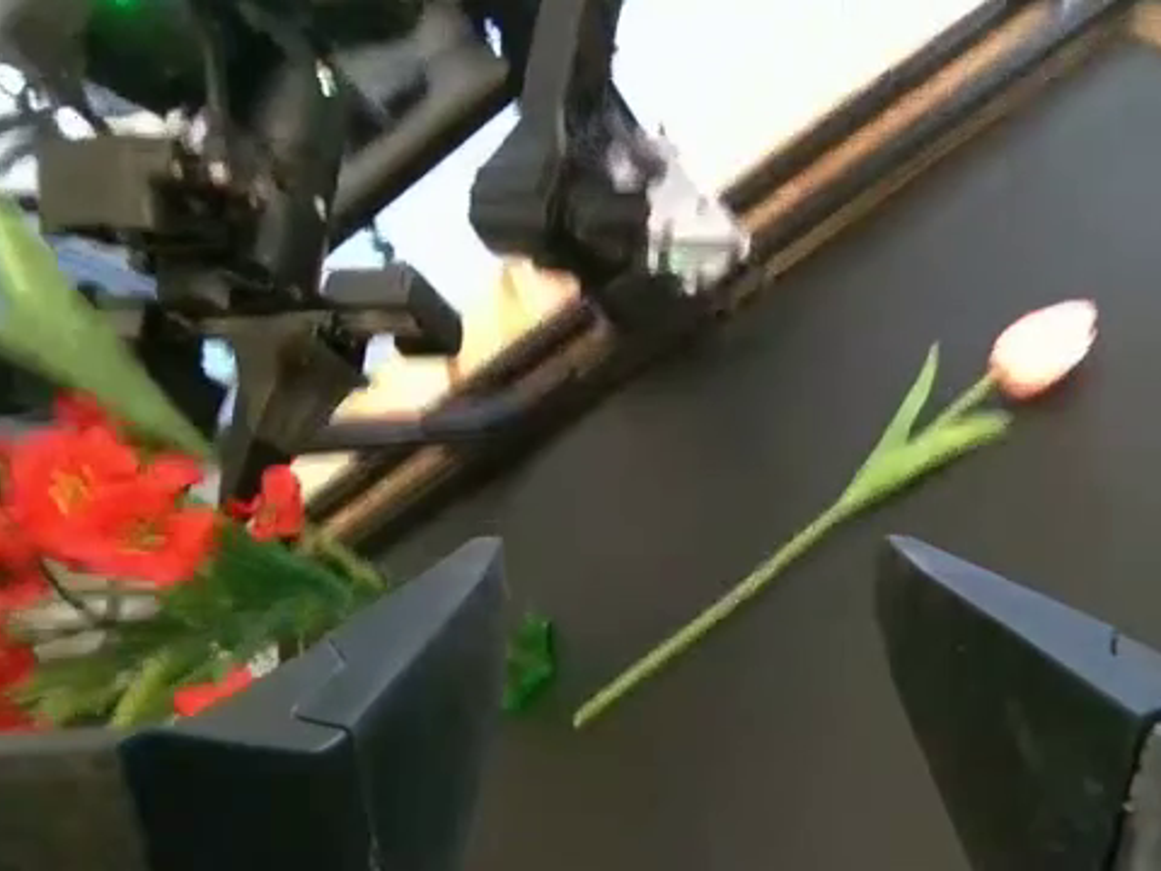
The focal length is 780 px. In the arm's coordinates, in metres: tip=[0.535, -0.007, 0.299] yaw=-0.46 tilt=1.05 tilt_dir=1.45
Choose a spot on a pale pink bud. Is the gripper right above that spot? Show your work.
Pale pink bud: at (1041, 349)
Spot straight below the gripper: (1019, 832)
Error right in the image ≈ 0.068 m
Error up in the image ≈ 0.208 m
Image right, in the arm's axes = (cos(yaw), sin(yaw)) = (cos(-0.46), sin(-0.46)) = (0.896, -0.444)
Image up, in the arm's axes = (-sin(yaw), cos(yaw)) = (0.444, 0.896)
Move = error right × image right + error up × image up = 0.068 × (0.896, -0.444) + 0.208 × (0.444, 0.896) = (0.153, 0.156) m
Target = tip + move = (0.535, -0.007) + (0.153, 0.156) = (0.688, 0.149) m
Length of the move = √(0.153² + 0.156²) = 0.219 m
Lined up (within 0.02 m)? 0.219 ≥ 0.02, so no
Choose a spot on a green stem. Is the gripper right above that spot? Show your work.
Green stem: at (830, 518)
Spot straight below the gripper: (1019, 832)
Error right in the image ≈ -0.055 m
Error up in the image ≈ 0.156 m
Image right, in the arm's axes = (cos(yaw), sin(yaw)) = (cos(-0.46), sin(-0.46)) = (0.896, -0.444)
Image up, in the arm's axes = (-sin(yaw), cos(yaw)) = (0.444, 0.896)
Move = error right × image right + error up × image up = -0.055 × (0.896, -0.444) + 0.156 × (0.444, 0.896) = (0.020, 0.164) m
Target = tip + move = (0.535, -0.007) + (0.020, 0.164) = (0.555, 0.157) m
Length of the move = √(0.020² + 0.164²) = 0.165 m
Lined up (within 0.02 m)? 0.165 ≥ 0.02, so no
